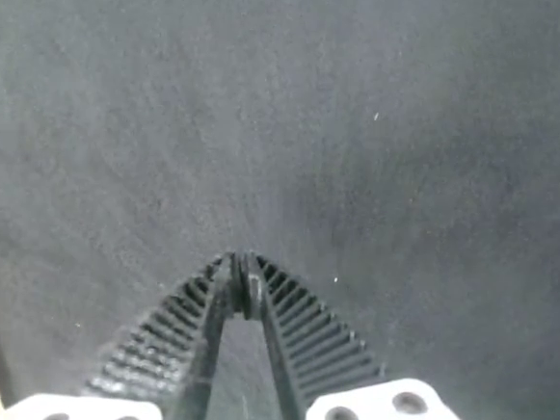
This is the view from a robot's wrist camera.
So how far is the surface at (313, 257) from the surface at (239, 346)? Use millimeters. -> My estimate is 43 millimeters.
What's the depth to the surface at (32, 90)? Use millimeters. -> It's 167 millimeters away.
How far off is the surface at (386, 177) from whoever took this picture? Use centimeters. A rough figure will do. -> Somewhere near 16 centimeters.
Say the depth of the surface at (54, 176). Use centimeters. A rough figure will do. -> The depth is 17 centimeters.
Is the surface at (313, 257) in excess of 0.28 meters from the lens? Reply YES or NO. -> NO
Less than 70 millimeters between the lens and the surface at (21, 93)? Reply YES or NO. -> NO
